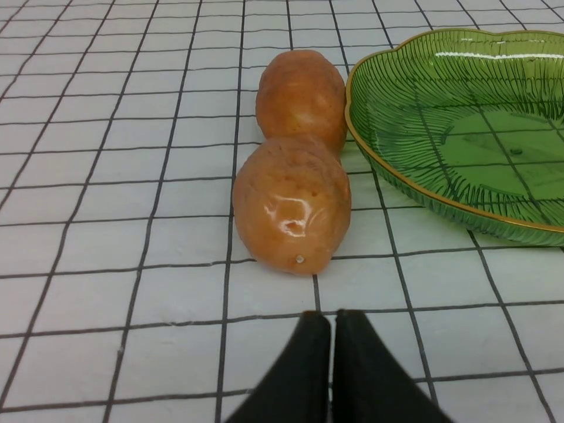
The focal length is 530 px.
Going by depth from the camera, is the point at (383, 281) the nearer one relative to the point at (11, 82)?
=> yes
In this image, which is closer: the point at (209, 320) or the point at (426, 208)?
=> point at (209, 320)
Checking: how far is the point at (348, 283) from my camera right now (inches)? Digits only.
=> 11.3
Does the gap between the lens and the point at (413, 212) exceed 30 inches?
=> no
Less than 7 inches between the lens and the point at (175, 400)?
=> no
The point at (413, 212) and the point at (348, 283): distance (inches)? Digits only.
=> 2.9
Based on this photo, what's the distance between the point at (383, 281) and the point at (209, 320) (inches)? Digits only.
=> 3.7
